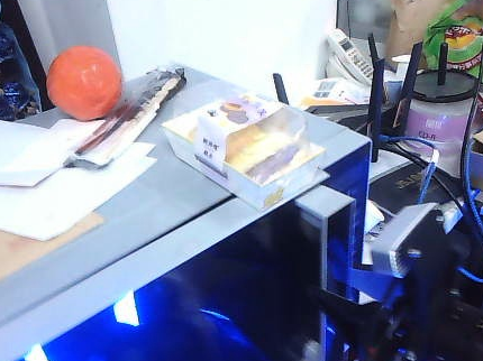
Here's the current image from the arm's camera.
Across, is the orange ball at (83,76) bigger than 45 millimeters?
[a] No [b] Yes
b
